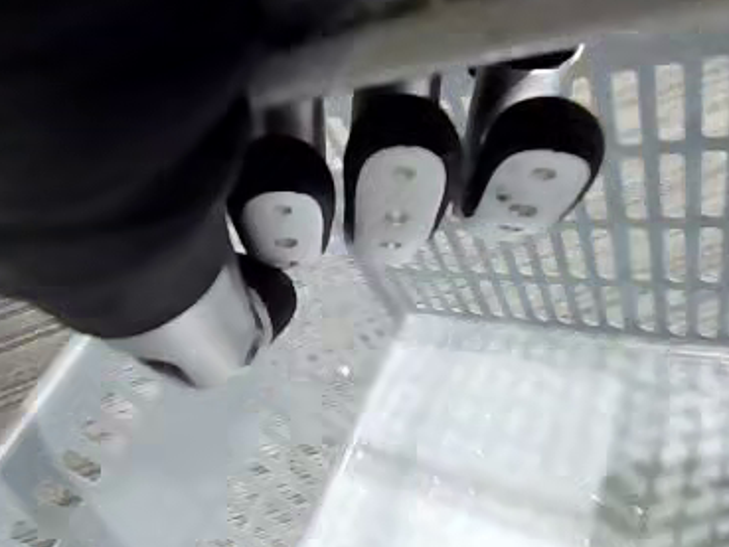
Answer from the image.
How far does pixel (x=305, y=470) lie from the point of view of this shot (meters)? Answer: about 0.314 m
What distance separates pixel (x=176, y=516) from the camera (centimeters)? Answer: about 23.9 cm
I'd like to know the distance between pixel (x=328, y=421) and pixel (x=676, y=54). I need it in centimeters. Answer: about 22.9 cm
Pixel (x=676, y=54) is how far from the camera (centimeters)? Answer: about 20.2 cm
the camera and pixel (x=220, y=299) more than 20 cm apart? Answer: no
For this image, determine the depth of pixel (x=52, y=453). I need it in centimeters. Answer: about 19.0 cm
